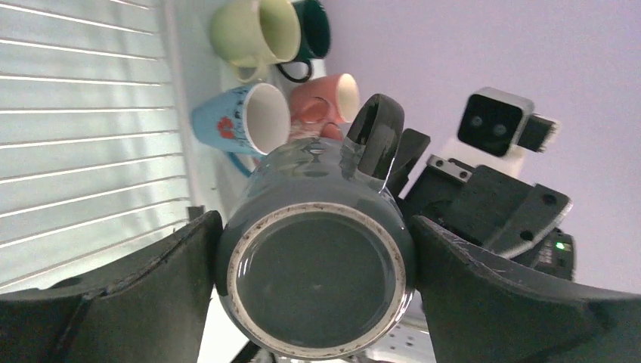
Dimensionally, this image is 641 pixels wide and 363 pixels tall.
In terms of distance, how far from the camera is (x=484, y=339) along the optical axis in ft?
0.263

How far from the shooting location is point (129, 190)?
13.47 inches

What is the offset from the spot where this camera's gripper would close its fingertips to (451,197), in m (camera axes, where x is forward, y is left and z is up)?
(0.089, -0.097, 0.007)

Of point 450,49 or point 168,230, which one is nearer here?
point 168,230

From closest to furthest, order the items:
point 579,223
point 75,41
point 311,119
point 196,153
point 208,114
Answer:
point 75,41, point 208,114, point 196,153, point 311,119, point 579,223

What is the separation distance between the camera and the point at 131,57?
0.340 m

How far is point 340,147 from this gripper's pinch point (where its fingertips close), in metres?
0.040

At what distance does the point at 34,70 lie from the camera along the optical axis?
0.271 meters

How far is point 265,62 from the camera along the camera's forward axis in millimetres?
415

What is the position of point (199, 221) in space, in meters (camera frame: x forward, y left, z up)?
(0.125, 0.047, -0.015)

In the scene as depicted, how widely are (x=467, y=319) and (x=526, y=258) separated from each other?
136 millimetres

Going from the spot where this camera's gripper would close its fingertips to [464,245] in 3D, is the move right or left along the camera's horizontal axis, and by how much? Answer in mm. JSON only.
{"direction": "right", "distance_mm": 46}

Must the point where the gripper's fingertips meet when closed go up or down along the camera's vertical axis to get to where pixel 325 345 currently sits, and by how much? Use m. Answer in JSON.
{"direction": "down", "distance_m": 0.045}

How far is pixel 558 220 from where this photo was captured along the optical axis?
7.48 inches

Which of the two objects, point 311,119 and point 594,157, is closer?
point 311,119

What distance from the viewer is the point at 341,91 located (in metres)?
0.551

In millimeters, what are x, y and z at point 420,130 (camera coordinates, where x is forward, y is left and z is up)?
(693, -210, 112)

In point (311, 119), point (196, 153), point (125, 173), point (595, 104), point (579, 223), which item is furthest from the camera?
point (579, 223)

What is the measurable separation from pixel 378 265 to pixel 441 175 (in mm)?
147

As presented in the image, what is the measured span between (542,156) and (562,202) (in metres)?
0.497

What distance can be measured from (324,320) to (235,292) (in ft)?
0.119

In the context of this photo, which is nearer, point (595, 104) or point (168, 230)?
point (168, 230)

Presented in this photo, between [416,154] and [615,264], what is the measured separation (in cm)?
64.6

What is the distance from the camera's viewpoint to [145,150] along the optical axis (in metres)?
0.356

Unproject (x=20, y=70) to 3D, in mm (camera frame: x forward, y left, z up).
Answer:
(263, 246, 91)

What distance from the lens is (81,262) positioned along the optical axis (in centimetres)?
30.5

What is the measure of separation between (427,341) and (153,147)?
1.627 ft
